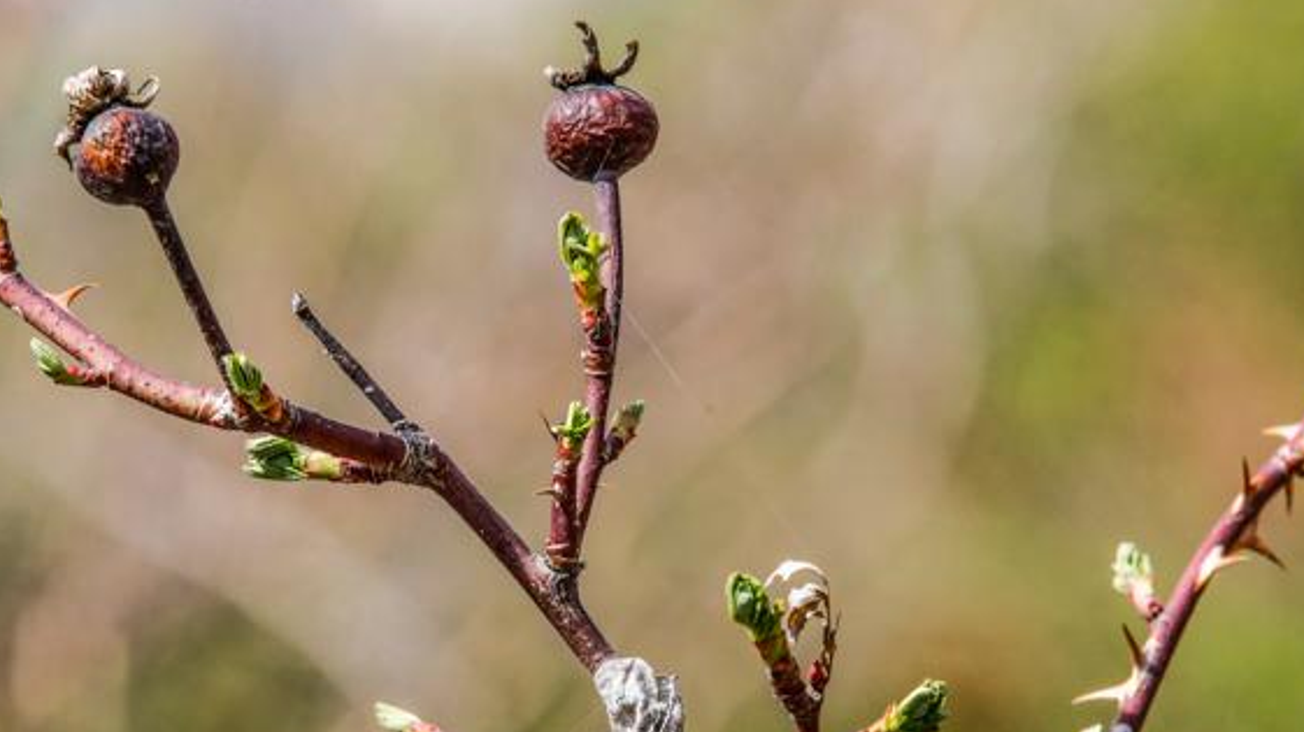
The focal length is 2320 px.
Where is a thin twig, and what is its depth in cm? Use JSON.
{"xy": [600, 352], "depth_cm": 22.9}
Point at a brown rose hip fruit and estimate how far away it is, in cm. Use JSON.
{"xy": [598, 117], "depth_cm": 24.6}
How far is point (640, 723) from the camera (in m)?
0.219
